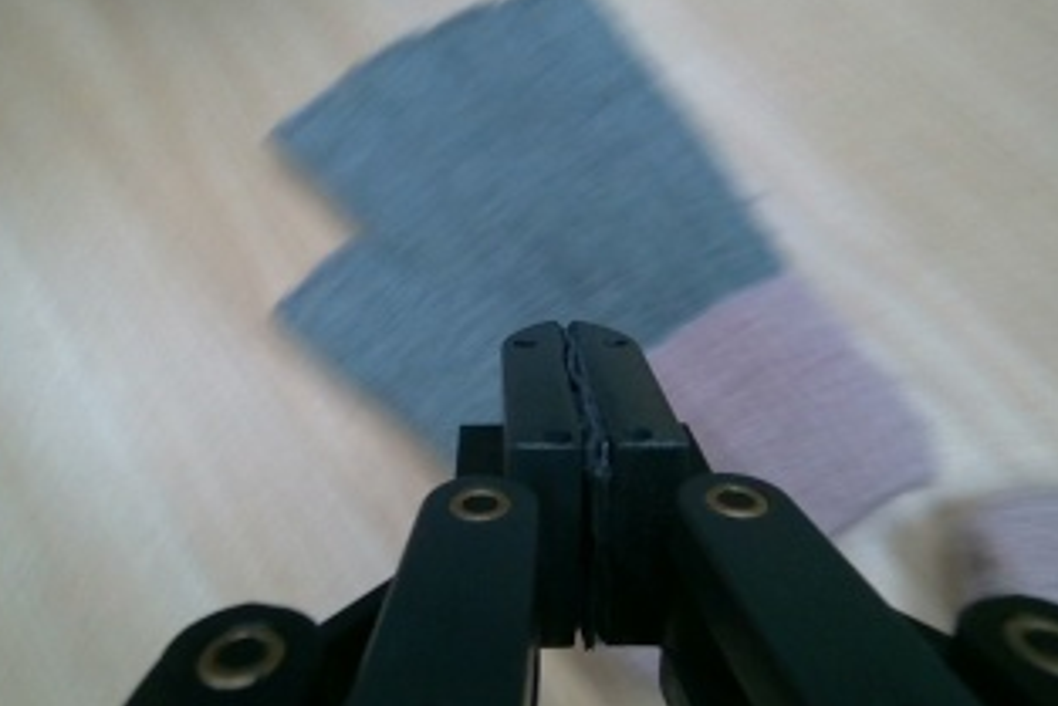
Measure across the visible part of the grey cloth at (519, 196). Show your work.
Actual span ≈ 10.5 cm
Opposite edges: (294, 329), (670, 108)
Span in pixels = √((670 - 294)² + (329 - 108)²) = 436 px
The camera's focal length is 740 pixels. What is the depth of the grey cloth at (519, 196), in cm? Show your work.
Depth = focal length × actual span / span in pixels = 740 × 10.5 / 436 = 17.8 cm
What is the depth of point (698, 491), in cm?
7.0
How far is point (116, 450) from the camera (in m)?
0.163
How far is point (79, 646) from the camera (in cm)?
15.1
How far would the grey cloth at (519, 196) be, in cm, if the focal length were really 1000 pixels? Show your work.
Depth = focal length × actual span / span in pixels = 1000 × 10.5 / 436 = 24.1 cm
